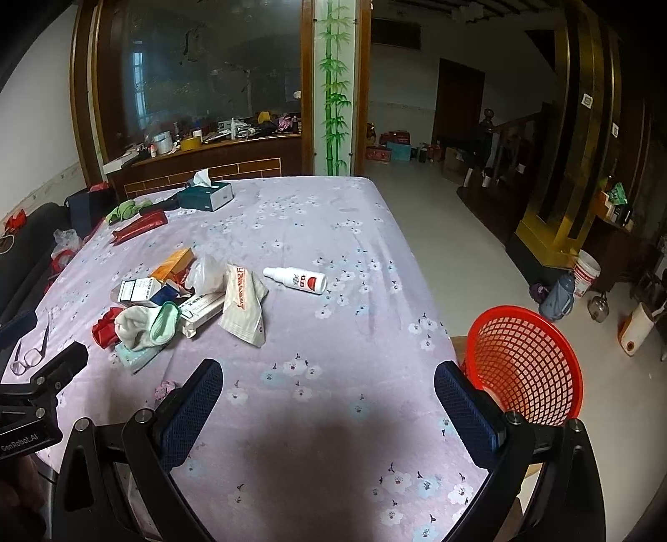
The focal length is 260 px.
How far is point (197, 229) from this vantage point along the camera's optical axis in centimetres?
52.5

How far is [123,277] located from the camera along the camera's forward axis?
1.308 ft

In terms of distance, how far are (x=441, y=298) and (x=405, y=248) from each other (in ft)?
3.710

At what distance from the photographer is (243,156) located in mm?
1035

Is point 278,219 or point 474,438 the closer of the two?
point 474,438

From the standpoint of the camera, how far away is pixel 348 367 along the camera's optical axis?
0.919 feet

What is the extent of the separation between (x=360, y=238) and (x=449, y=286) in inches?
49.83

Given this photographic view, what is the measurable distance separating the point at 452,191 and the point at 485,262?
1.574m

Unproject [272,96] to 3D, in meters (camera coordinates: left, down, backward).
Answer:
(0.273, -0.924, -0.966)

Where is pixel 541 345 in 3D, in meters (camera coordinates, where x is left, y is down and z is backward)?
(-0.333, 0.090, -0.291)

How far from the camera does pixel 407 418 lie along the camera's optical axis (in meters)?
0.227

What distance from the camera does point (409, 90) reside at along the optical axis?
11.055 feet

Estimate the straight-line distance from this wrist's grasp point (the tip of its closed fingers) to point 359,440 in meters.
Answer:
0.143

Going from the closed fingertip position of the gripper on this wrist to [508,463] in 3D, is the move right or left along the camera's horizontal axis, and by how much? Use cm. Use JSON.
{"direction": "right", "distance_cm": 4.7}

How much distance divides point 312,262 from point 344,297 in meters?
0.098

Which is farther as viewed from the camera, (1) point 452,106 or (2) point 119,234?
(1) point 452,106

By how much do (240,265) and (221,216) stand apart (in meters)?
0.228

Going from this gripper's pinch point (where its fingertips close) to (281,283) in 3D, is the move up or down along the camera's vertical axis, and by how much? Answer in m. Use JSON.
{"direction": "up", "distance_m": 0.043}

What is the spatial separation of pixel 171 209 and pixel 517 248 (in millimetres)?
2284

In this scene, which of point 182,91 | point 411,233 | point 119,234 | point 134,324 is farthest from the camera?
point 411,233

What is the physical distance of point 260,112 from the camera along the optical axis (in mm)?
1003

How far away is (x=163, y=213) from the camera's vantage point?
58.2cm

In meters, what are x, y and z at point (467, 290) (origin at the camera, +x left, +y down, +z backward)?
(-0.903, 0.020, -1.496)

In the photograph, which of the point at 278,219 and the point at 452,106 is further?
the point at 452,106

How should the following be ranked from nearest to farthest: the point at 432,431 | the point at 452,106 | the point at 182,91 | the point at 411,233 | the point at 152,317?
the point at 432,431
the point at 152,317
the point at 182,91
the point at 411,233
the point at 452,106

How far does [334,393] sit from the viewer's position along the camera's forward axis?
25.5 centimetres

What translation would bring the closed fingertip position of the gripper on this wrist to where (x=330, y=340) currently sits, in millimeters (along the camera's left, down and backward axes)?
(-1, 28, -180)
